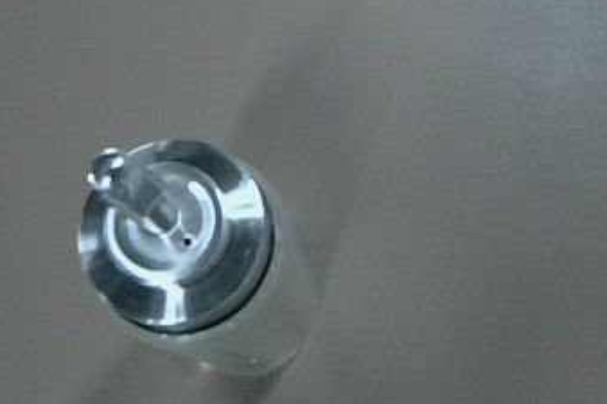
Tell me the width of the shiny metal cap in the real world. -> 5.2 centimeters
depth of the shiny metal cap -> 21.6 centimeters
